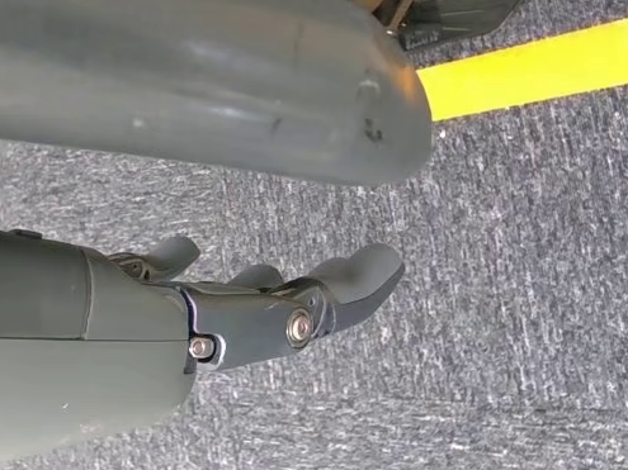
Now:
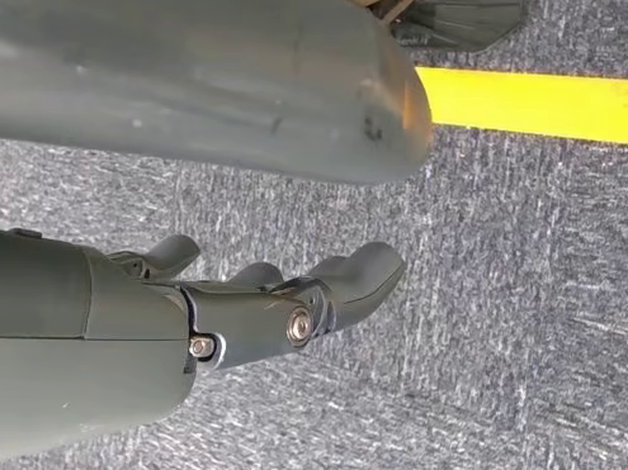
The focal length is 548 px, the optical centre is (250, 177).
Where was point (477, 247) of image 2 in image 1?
[559, 226]
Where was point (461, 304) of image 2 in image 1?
[562, 292]
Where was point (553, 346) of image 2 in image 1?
out of view
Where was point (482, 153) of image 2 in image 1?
[531, 129]
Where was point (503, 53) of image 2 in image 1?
[517, 26]
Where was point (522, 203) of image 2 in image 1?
[590, 166]
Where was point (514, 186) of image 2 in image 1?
[576, 152]
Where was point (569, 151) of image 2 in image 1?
[621, 99]
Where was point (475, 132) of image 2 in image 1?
[516, 110]
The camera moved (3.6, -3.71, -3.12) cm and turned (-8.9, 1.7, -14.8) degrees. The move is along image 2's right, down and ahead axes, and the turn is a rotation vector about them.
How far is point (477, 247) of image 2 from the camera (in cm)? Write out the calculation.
In image 1: (559, 226)
Lens distortion: small
With the camera's turn undone = (559, 226) rotated by (8.9, -1.7, 14.8) degrees = (523, 215)
Disparity in x = 523 - 477 = 46 px
Pixels from centre = 523 - 250 = 273 px
Depth = (focal length * move right - pixels from centre * move ahead) / disparity = (548 * 3.6 - 273 * (-3.12)) / 46 = (1972.8 - (-851.76)) / 46 = 2824.56 / 46 = 61.4 cm
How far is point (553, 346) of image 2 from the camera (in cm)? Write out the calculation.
In image 1: out of view, so can't triangulate
Depth ~ 56.6 cm
